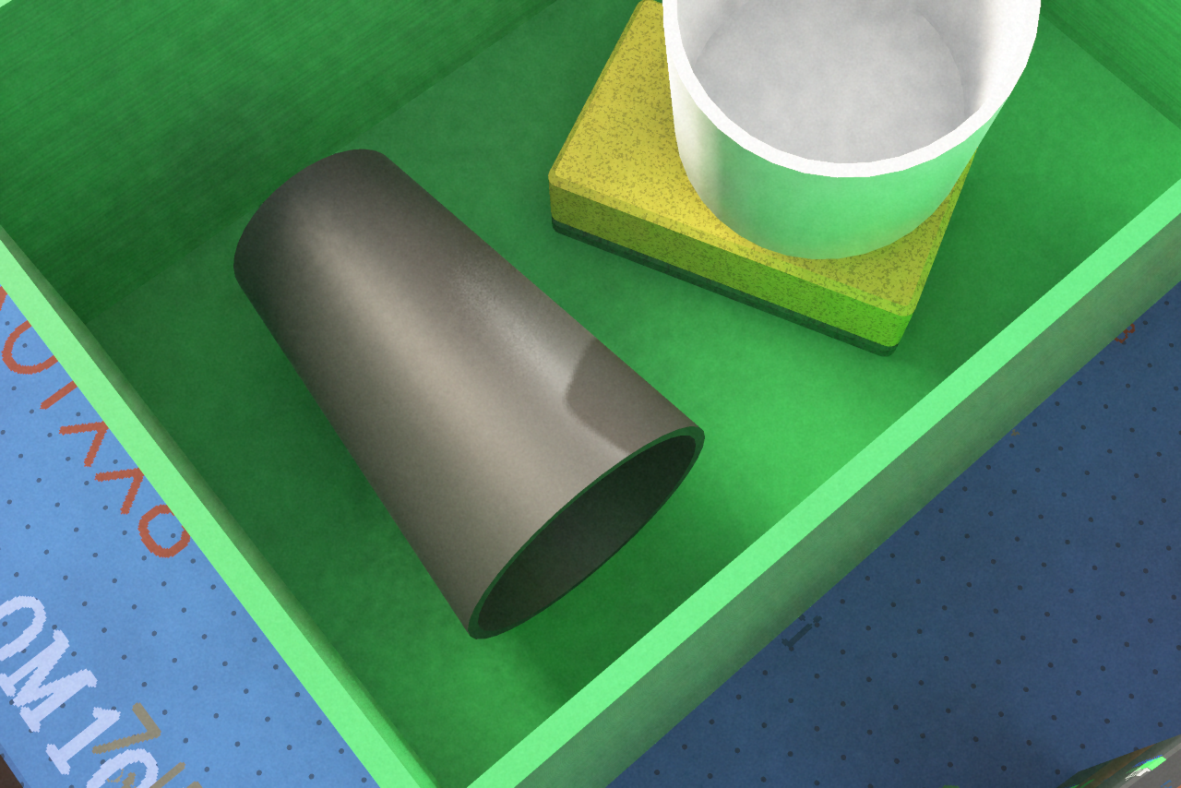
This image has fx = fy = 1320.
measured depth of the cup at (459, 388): 298 mm.
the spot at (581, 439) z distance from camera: 290 mm.
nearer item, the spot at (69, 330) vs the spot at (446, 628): The spot at (69, 330).
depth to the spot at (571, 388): 298 mm.
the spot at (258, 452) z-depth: 367 mm.
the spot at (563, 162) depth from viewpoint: 367 mm.
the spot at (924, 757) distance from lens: 336 mm.
